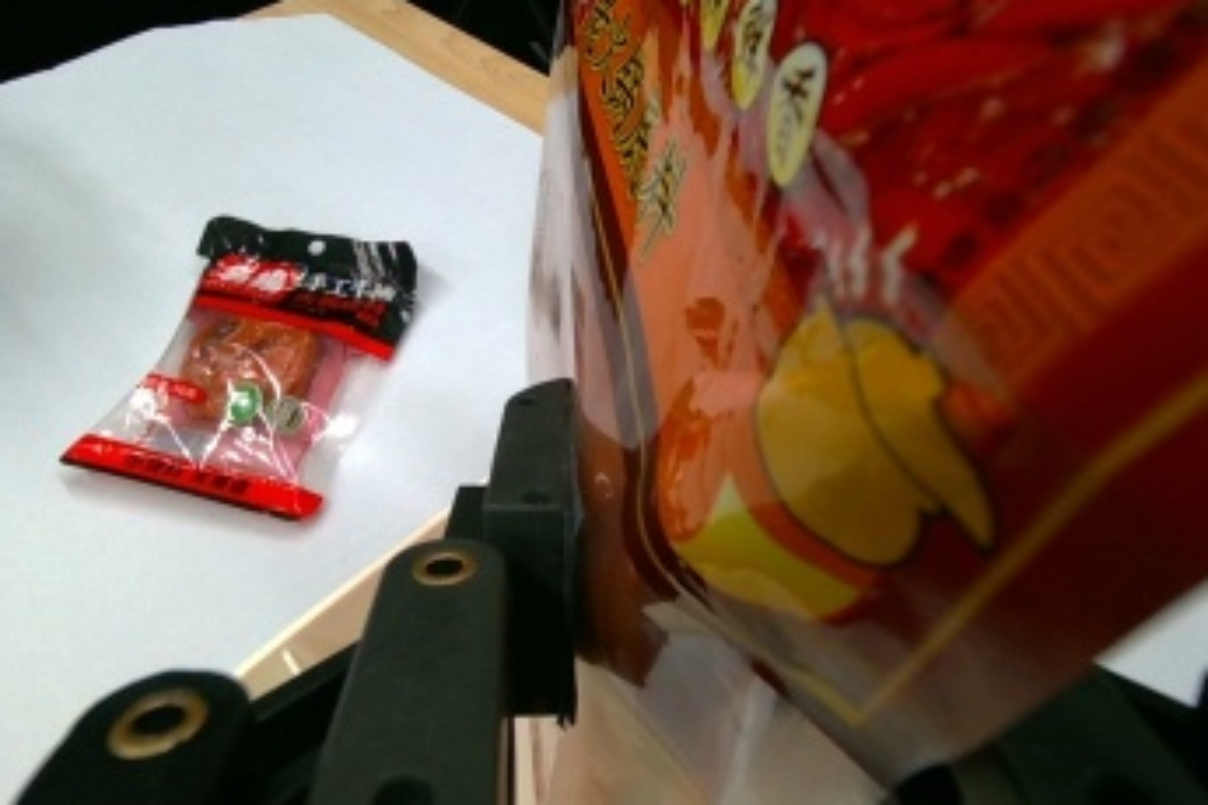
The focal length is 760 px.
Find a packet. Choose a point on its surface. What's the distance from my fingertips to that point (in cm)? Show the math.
Where the fingertips would meet: pixel (647, 433), depth ≈ 11.2 cm
Packet: pixel (229, 432), depth ≈ 32.2 cm
Ahead = object depth − fingertip depth = 32.2 − 11.2 = 21.0 cm
Right of the fingertips ≈ -16.1 cm
Down from the fingertips ≈ 1.2 cm
Straight-line distance = √(ahead² + right² + down²) = √(21.0² + (-16.1)² + 1.2²) = 26.5 cm
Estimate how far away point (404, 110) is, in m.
0.500
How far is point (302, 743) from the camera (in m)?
0.069
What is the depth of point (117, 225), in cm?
42.4
